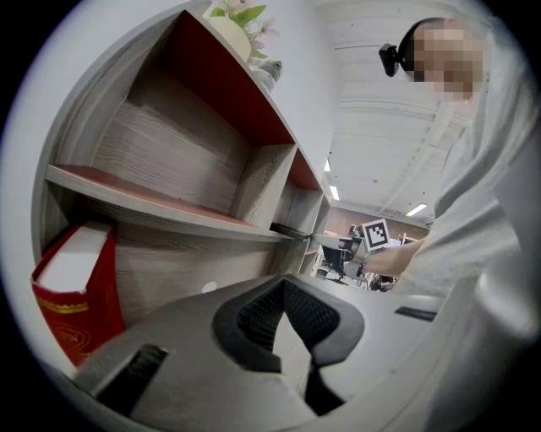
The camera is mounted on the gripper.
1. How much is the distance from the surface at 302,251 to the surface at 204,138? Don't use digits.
Forty-nine centimetres
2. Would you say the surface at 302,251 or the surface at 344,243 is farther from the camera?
The surface at 302,251
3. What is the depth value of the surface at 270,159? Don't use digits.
Twenty-eight centimetres
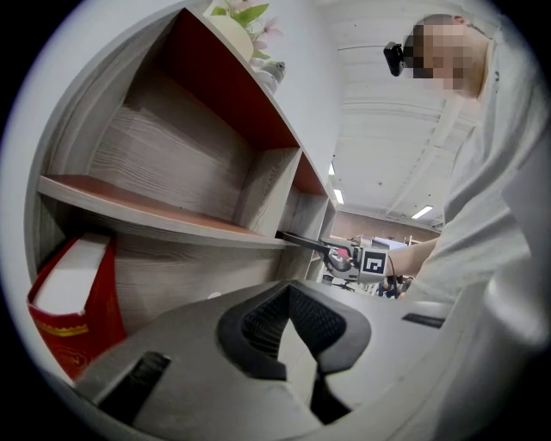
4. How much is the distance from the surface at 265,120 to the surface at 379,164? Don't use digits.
Three hundred twenty-two centimetres
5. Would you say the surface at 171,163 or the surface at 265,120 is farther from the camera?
The surface at 265,120
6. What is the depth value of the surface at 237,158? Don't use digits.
Twenty-eight centimetres
